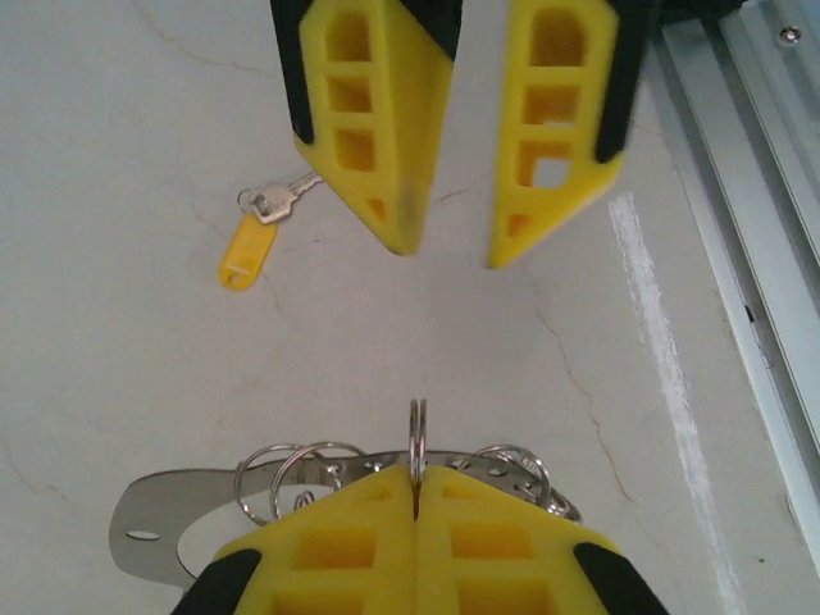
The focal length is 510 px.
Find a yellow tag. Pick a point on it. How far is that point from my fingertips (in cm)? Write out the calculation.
Where the fingertips would meet: at (419, 494), depth ≈ 9.4 cm
Yellow tag: at (246, 255), depth ≈ 27.9 cm
Ahead = object depth - fingertip depth = 27.9 - 9.4 = 18.5 cm
Right of the fingertips ≈ -9.3 cm
Down from the fingertips ≈ -6.3 cm
Distance = √(ahead² + right² + down²) = √(18.5² + (-9.3)² + (-6.3)²) = 21.6 cm
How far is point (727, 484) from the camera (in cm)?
21.6
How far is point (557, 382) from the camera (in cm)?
23.8
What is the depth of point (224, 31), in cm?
33.2
